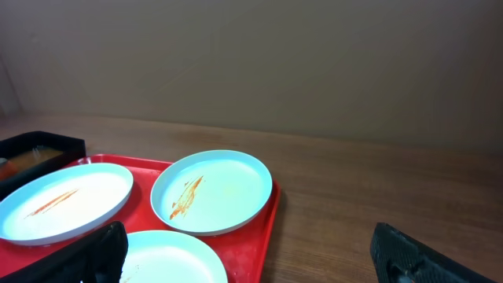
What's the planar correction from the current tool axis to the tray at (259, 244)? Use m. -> Right: 0.012 meters; down: 0.179 meters.
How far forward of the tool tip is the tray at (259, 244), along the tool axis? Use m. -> Roughly 0.164 meters.
